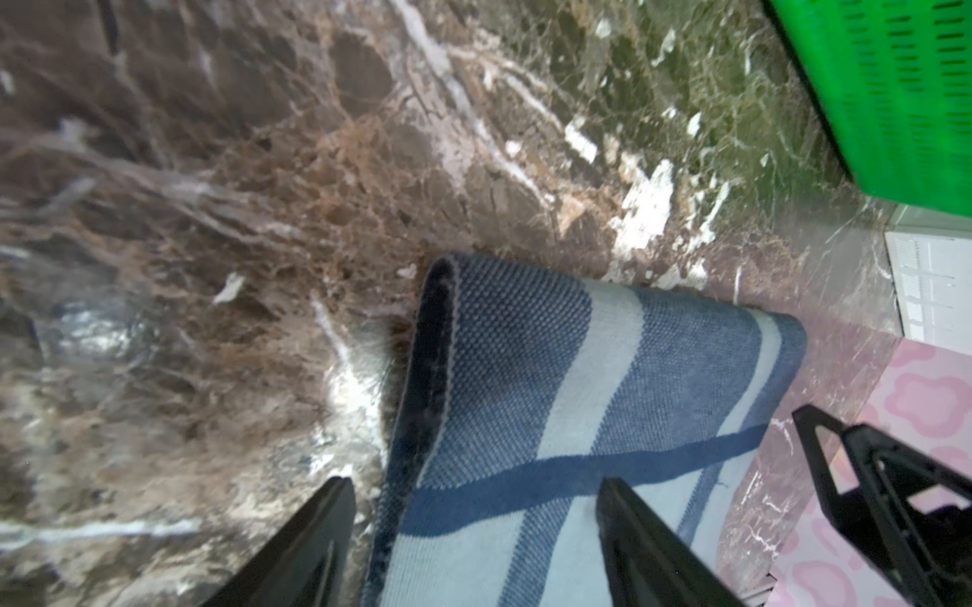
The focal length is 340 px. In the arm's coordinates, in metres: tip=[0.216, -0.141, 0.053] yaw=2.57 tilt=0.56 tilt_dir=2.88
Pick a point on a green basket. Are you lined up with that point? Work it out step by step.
Green basket: pixel (876, 41)
Going straight down, the gripper lands at: (442, 444)
Error right in the picture ≈ 0.198 m
Error up in the picture ≈ 0.133 m
Picture right, in the arm's axes = (cos(yaw), sin(yaw)) = (cos(2.57), sin(2.57)) = (-0.841, 0.541)
Picture up, in the arm's axes = (-sin(yaw), cos(yaw)) = (-0.541, -0.841)
Move = error right × picture right + error up × picture up = 0.198 × (-0.841, 0.541) + 0.133 × (-0.541, -0.841) = (-0.238, -0.005) m
New position = tip + move = (0.216, -0.141) + (-0.238, -0.005) = (-0.022, -0.146) m
Length of the move = √((-0.238)² + (-0.005)²) = 0.238 m
Lined up (within 0.02 m)? 0.238 ≥ 0.02, so no
